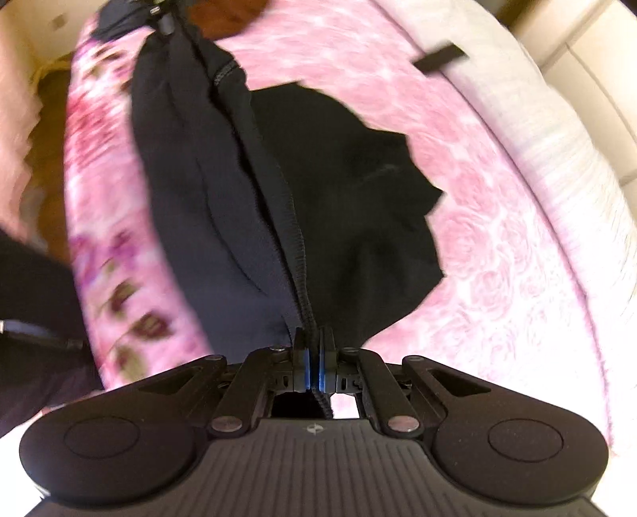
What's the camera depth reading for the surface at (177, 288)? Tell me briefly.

Somewhere near 361 millimeters.

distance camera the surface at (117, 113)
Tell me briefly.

About 402 millimeters from the camera.

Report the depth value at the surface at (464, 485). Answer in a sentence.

The depth is 37 millimeters.

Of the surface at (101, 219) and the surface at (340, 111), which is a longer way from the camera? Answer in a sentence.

The surface at (340, 111) is more distant.

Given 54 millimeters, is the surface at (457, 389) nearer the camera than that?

No.

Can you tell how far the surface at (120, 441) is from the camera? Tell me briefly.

44 millimeters.

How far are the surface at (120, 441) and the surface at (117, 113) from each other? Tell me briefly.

Somewhere around 581 millimeters.

